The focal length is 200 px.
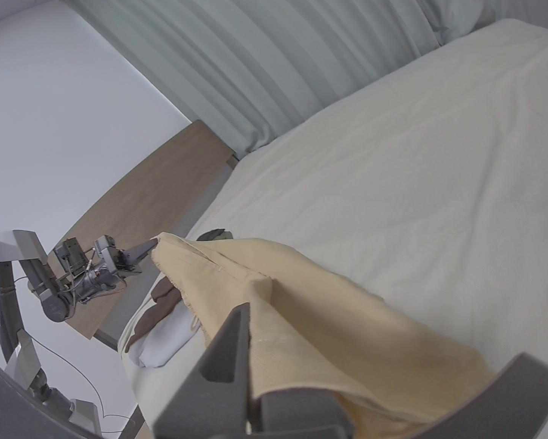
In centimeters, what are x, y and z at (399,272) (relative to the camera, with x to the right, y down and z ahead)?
(16.6, 7.0, 23.4)

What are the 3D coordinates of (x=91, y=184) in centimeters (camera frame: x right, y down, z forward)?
(-99.1, -17.4, 78.7)

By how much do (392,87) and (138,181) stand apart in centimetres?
130.8

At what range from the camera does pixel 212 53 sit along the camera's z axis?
0.901 meters

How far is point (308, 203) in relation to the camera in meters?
0.492

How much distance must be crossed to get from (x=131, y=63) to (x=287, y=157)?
4.779 ft

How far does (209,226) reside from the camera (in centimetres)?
86.8

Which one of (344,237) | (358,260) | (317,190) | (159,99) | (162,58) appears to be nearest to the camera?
(358,260)

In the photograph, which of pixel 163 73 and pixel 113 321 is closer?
pixel 113 321

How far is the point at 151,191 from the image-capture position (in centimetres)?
96.4

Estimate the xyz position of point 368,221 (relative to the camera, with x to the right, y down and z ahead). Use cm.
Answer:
(16.3, 0.5, 32.6)

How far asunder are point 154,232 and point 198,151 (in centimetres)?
63.5

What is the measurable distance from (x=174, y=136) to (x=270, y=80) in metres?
0.721

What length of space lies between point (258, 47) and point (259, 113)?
42.8cm

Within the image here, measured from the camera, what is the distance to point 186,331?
16.67 inches

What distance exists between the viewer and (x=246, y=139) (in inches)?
51.83

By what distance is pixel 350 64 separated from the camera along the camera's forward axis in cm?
80.5

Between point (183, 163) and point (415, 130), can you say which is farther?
point (183, 163)

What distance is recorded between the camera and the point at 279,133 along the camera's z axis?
1243 mm

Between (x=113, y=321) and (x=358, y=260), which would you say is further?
(x=113, y=321)

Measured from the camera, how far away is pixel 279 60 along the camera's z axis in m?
0.888

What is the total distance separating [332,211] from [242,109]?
110.5cm

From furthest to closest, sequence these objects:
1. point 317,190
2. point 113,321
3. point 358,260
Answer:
1. point 113,321
2. point 317,190
3. point 358,260
